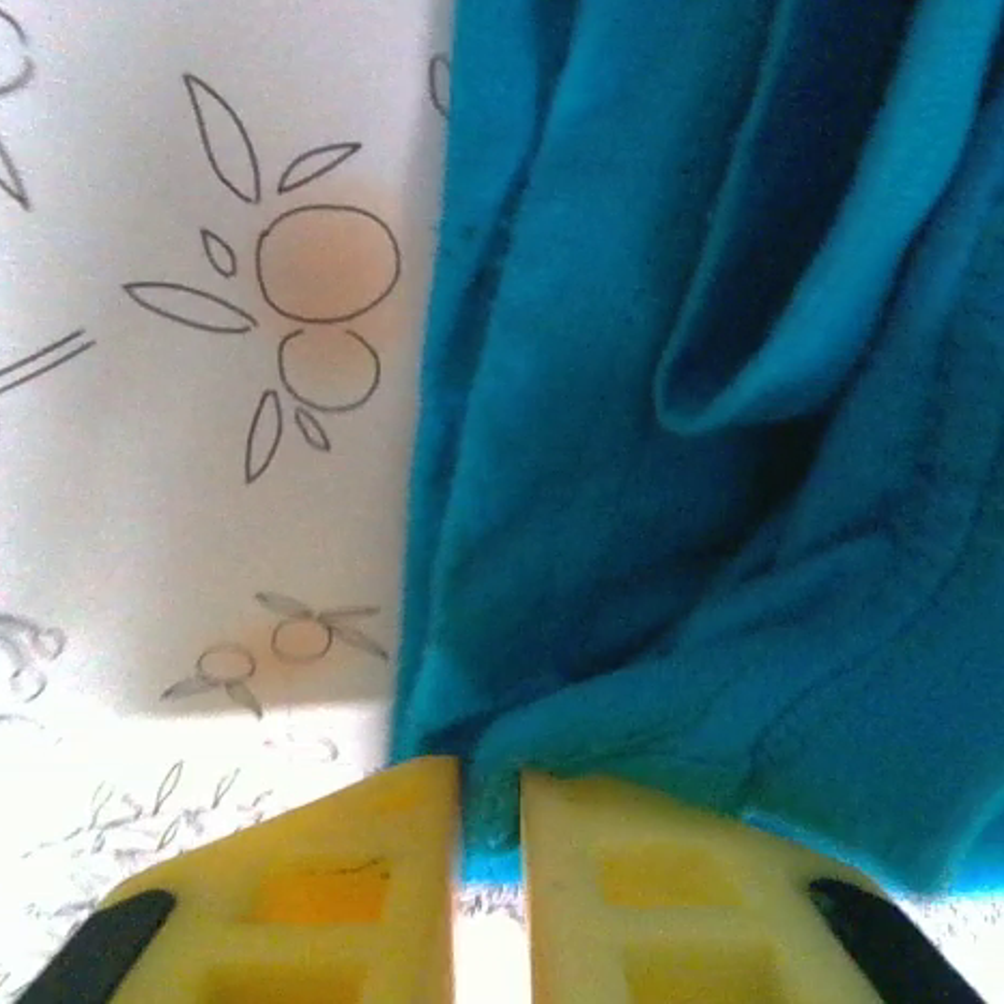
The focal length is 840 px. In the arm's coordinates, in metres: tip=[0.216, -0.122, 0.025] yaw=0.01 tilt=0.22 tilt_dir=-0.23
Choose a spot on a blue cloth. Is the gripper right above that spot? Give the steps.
Blue cloth: at (783, 482)
Going straight down, the gripper lands at: (463, 705)
Error right in the picture: about 0.033 m
Error up in the picture: about 0.034 m
Picture right, in the arm's axes = (cos(yaw), sin(yaw)) = (cos(0.01), sin(0.01)) = (1.000, 0.010)
Picture up, in the arm's axes = (-sin(yaw), cos(yaw)) = (-0.010, 1.000)
Move = error right * picture right + error up * picture up = 0.033 * (1.000, 0.010) + 0.034 * (-0.010, 1.000) = (0.033, 0.034) m
New position = tip + move = (0.216, -0.122) + (0.033, 0.034) = (0.249, -0.088) m
Length of the move = sqrt(0.033^2 + 0.034^2) = 0.047 m
Lined up (within 0.02 m)? 0.047 >= 0.02, so no
